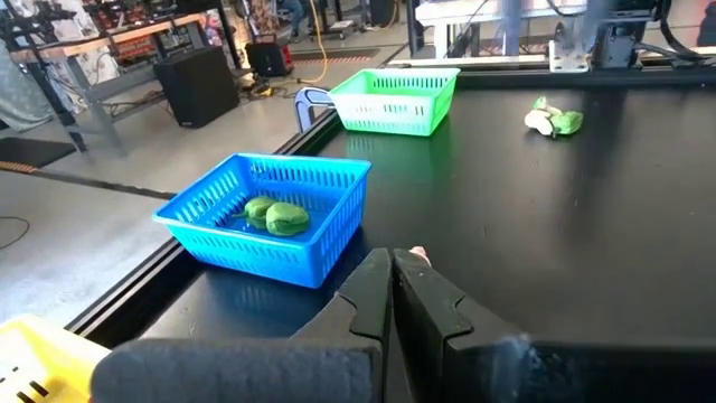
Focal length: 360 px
Query: Which is at less depth: the blue basket at (274, 213) or the spot at pixel (554, 108)? Use a full sentence.
Result: The blue basket at (274, 213) and the spot at pixel (554, 108) differ in depth, and the closer of them is the blue basket at (274, 213).
Query: Report the depth value at the spot at pixel (119, 253). (in cm) Use a full sentence.
Result: Seen from the camera, the spot at pixel (119, 253) lies at a depth of 187.0cm.
Query: Is it the spot at pixel (72, 25) or the spot at pixel (684, 263) that's closer to the camera? Use a full sentence.
Result: In this photo, of the spot at pixel (72, 25) and the spot at pixel (684, 263), the one closer to the camera is the spot at pixel (684, 263).
Query: I need to know: is the spot at pixel (436, 314) nearer the camera than the spot at pixel (375, 53) is?
Result: yes
Query: From where this photo was taken, how far away is the spot at pixel (31, 30) in cm? Use a full sentence.
Result: From where the picture was taken, the spot at pixel (31, 30) is about 296.1cm away.
Query: Say how far the blue basket at (274, 213) is from the spot at pixel (119, 253). (in cm) Use a full sentence.
Result: The vector from the blue basket at (274, 213) to the spot at pixel (119, 253) has a length of 196.2cm.
